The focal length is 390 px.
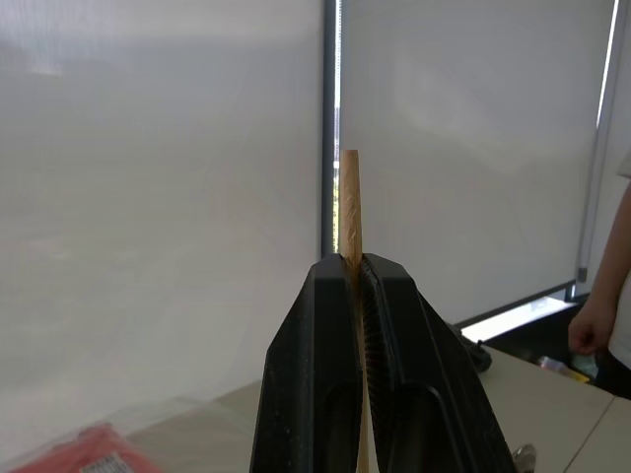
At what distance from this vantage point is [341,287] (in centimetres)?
7.3

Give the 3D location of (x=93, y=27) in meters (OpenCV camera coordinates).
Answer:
(-0.299, -0.284, 0.518)

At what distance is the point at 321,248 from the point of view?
0.834 metres

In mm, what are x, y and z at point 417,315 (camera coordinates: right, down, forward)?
(18, 14, 69)

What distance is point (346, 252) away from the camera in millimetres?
97

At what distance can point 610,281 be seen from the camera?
824 millimetres

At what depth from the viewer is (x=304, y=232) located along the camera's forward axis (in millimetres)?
796

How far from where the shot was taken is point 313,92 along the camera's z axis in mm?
744

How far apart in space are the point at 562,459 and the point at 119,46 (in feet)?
2.538

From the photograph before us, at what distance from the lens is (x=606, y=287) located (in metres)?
0.827

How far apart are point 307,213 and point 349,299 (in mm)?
723

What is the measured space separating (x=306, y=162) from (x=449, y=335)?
71.8 centimetres

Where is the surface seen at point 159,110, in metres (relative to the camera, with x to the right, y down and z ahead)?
(-0.237, -0.193, 0.586)

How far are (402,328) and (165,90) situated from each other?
621 millimetres

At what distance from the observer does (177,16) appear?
576 millimetres

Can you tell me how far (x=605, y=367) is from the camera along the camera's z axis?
83.2 centimetres

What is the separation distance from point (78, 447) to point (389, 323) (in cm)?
47.5
